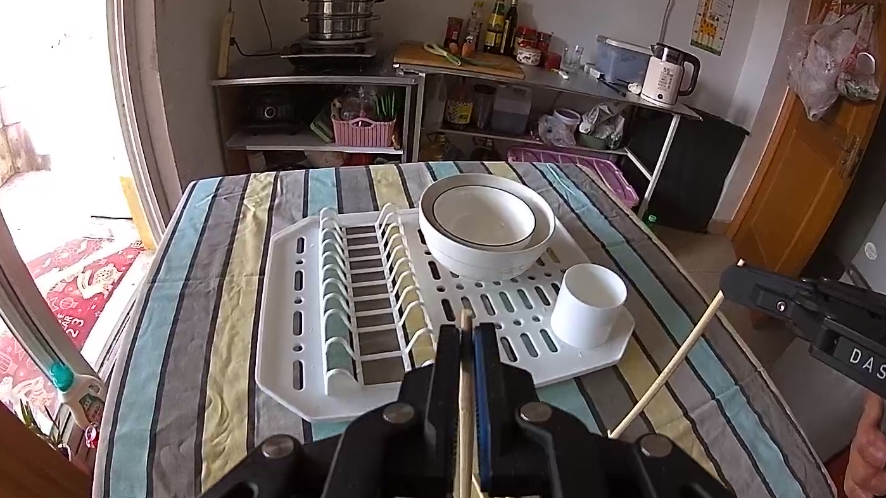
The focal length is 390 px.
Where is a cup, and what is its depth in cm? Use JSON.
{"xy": [588, 314], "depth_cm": 35.1}
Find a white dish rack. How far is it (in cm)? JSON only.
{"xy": [355, 295], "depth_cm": 40.6}
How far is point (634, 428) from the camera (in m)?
0.316
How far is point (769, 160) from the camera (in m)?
1.629
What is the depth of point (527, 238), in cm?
40.9
